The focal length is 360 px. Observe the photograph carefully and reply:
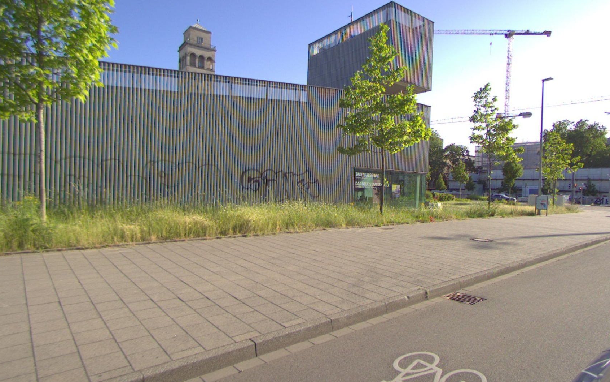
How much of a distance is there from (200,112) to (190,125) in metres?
0.77

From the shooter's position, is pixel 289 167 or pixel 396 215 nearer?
pixel 396 215

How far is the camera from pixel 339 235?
10.2 metres

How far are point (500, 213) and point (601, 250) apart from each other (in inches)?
428

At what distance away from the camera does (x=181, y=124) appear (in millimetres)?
16027

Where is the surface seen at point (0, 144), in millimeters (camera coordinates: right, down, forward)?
(-10576, -1564, 12471)

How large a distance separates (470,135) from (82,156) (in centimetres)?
2220

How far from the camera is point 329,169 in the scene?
2104cm

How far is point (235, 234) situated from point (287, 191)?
10.2 meters

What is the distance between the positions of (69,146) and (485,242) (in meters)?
14.7

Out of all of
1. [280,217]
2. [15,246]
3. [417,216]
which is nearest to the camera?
[15,246]

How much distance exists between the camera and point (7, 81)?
25.4 feet

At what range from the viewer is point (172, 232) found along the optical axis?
8.53 meters

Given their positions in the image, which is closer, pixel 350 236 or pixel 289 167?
pixel 350 236

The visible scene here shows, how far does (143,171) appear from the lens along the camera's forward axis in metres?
15.2

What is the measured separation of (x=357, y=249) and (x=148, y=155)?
11.0m

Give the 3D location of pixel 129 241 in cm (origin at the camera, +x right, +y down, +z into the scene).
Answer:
(-378, 105, 772)

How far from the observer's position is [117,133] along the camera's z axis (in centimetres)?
1457

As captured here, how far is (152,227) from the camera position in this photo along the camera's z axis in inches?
331

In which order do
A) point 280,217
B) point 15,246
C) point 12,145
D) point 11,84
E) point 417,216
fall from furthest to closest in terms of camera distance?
point 417,216, point 12,145, point 280,217, point 11,84, point 15,246

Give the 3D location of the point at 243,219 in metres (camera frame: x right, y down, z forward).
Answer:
(-1.71, 0.77, 9.96)

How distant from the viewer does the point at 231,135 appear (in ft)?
57.2
